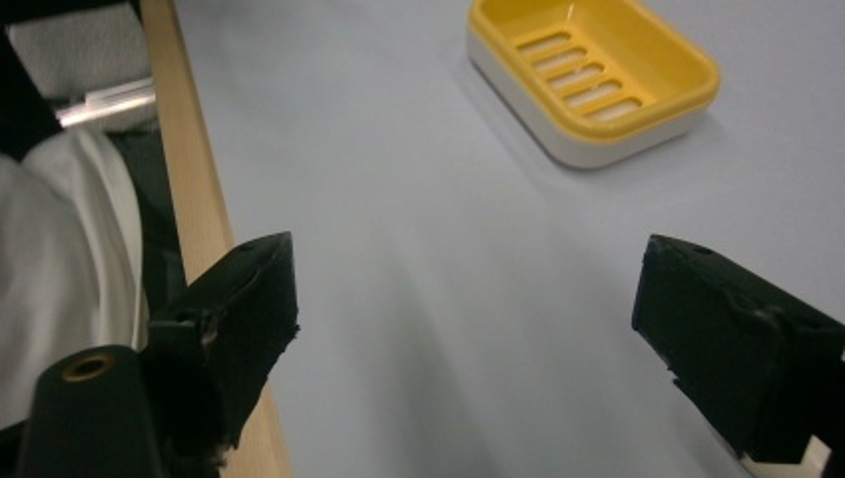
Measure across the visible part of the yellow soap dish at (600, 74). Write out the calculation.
Real size ~ 11.4 cm
Edge pixels: (493, 83), (718, 83)
Size in the image = 718 - 493 = 225 px
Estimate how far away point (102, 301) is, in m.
0.239
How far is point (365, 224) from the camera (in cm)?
22.4
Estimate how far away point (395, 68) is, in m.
0.284
